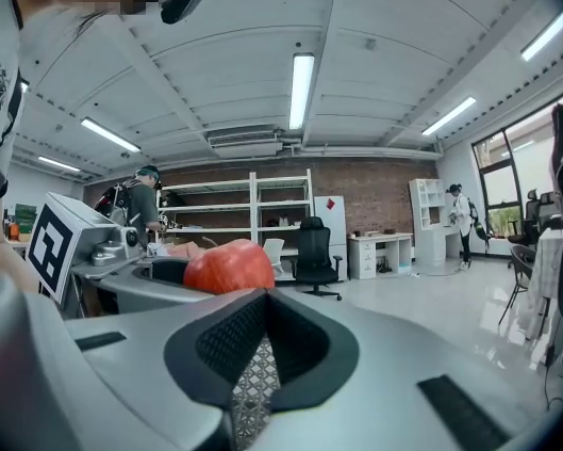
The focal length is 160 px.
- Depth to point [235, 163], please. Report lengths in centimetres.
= 302.4
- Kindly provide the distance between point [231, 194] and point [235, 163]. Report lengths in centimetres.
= 67.6
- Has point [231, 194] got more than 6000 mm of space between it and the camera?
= No.
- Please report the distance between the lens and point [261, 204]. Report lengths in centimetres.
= 243.4
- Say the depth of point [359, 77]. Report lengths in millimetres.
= 1355
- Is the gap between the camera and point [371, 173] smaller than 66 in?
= No.
